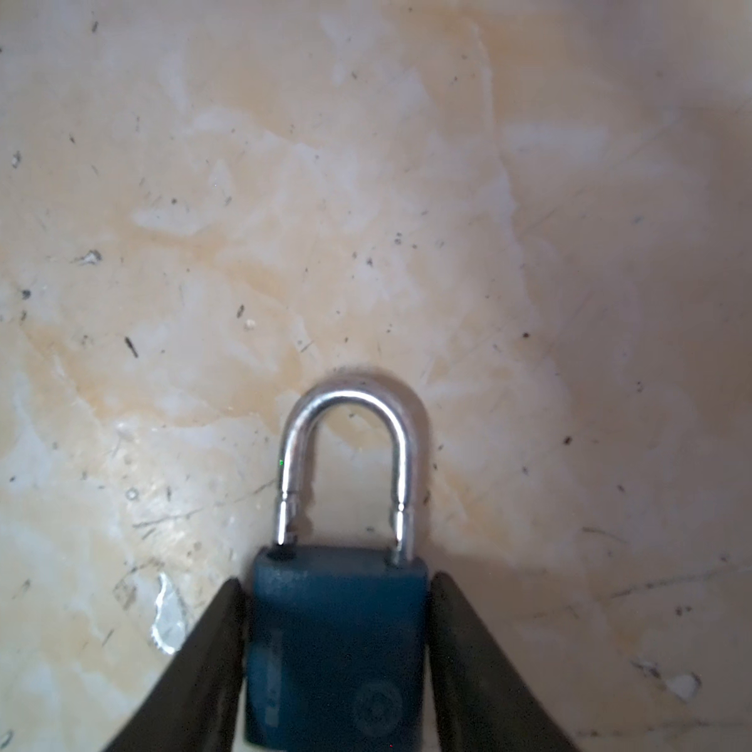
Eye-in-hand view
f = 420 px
The distance from the fingertips to the blue padlock at (335, 644) is 10 millimetres.
